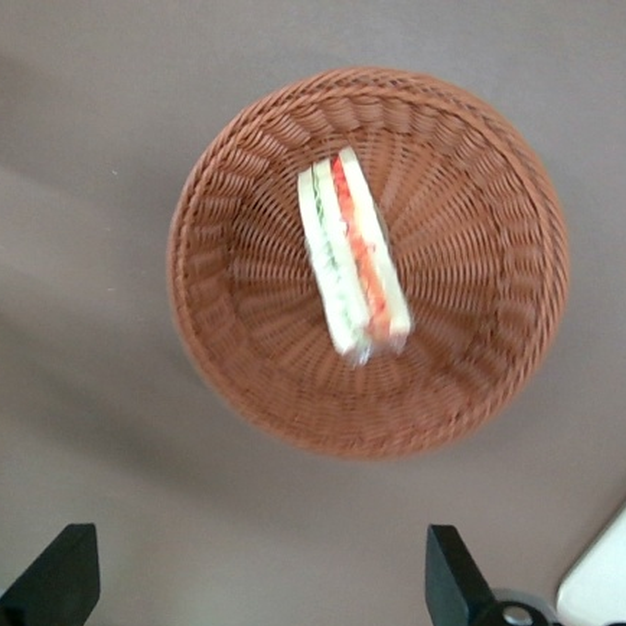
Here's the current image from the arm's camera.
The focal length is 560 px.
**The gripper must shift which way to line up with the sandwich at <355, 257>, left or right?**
Right.

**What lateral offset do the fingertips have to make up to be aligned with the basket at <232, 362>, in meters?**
0.049 meters to the left.

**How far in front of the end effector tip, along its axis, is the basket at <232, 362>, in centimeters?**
30.9 centimeters.

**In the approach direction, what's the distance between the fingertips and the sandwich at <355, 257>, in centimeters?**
21.8 centimeters.

